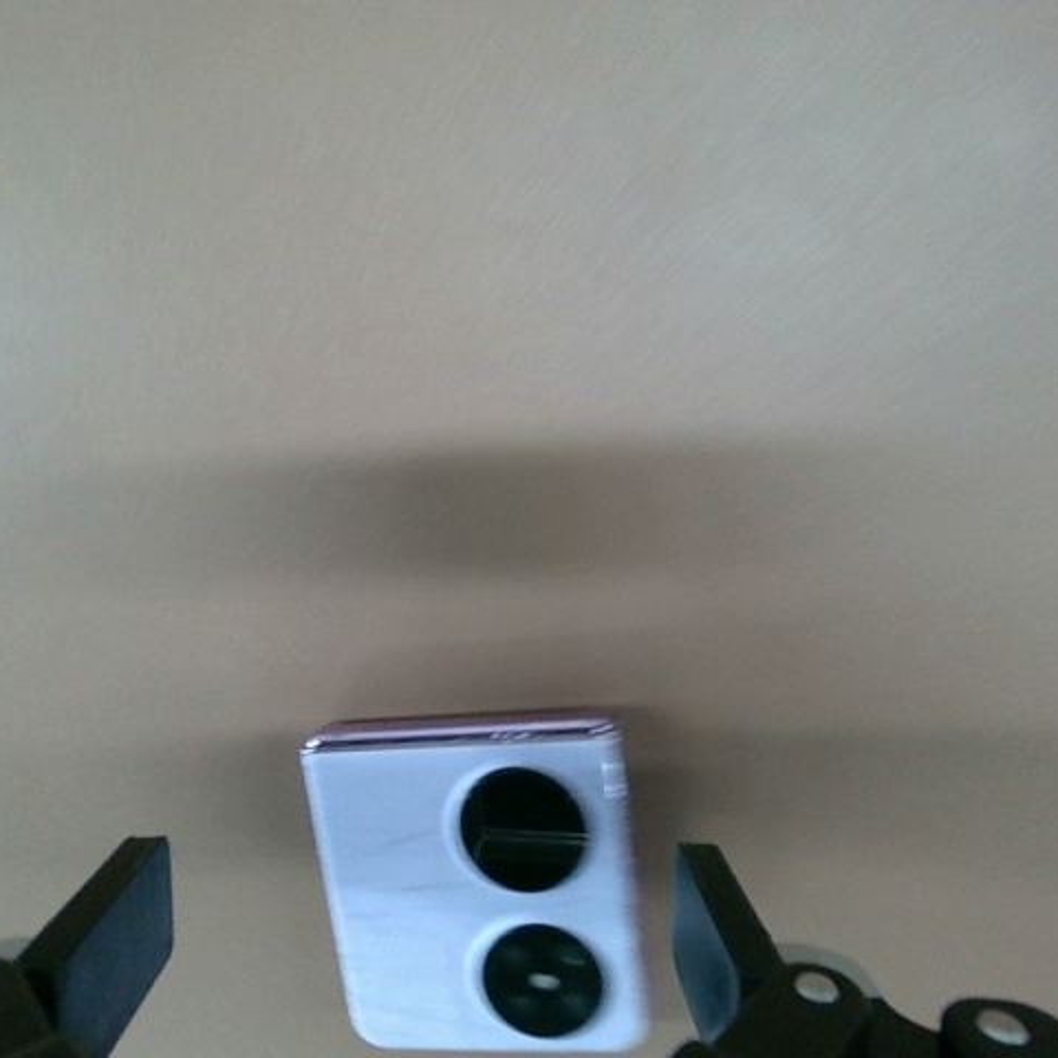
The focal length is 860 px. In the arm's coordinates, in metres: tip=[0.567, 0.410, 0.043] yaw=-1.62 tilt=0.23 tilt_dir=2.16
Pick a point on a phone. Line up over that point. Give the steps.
Phone: at (477, 884)
Going straight down, the gripper lands at: (457, 784)
Error right in the image ≈ 0.004 m
Error up in the image ≈ -0.025 m
Image right, in the arm's axes = (cos(yaw), sin(yaw)) = (cos(-1.62), sin(-1.62)) = (-0.049, -0.999)
Image up, in the arm's axes = (-sin(yaw), cos(yaw)) = (0.999, -0.049)
Move = error right × image right + error up × image up = 0.004 × (-0.049, -0.999) + (-0.025) × (0.999, -0.049) = (-0.025, -0.003) m
Goal = tip + move = (0.567, 0.410) + (-0.025, -0.003) = (0.542, 0.407) m
Length of the move = √((-0.025)² + (-0.003)²) = 0.025 m
Lined up to begin with (within 0.02 m)? 0.025 ≥ 0.02, so no
